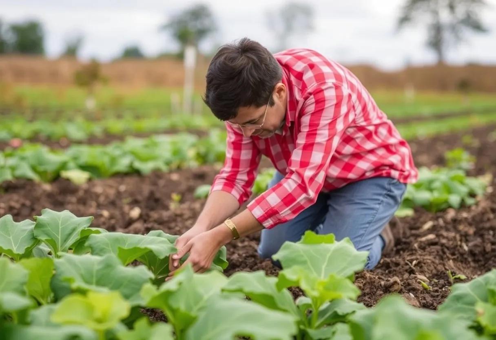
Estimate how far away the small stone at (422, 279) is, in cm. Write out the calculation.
Endpoints: (414, 275), (429, 281)
Real size ≈ 9.0 cm
Apparent size = √((429 − 414)² + (281 − 275)²) = 16 px
Focal length ≈ 590 px
Depth = focal length × real size ÷ apparent size = 590 × 9.0 ÷ 16 = 331.9 cm
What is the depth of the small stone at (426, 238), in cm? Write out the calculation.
Endpoints: (418, 240), (435, 235)
Real size ≈ 12.8 cm
Apparent size = √((435 − 418)² + (240 − 235)²) = 18 px
Depth = focal length × real size ÷ apparent size = 590 × 12.8 ÷ 18 = 419.6 cm
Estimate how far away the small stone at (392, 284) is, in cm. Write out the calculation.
Endpoints: (383, 284), (401, 284)
Real size ≈ 9.1 cm
Apparent size = 401 − 383 = 18 px
Depth = focal length × real size ÷ apparent size = 590 × 9.1 ÷ 18 = 298.3 cm
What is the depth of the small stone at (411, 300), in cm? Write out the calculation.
Endpoints: (405, 293), (418, 307)
Real size ≈ 9.0 cm
Apparent size = √((418 − 405)² + (307 − 293)²) = 19 px
Depth = focal length × real size ÷ apparent size = 590 × 9.0 ÷ 19 = 279.5 cm
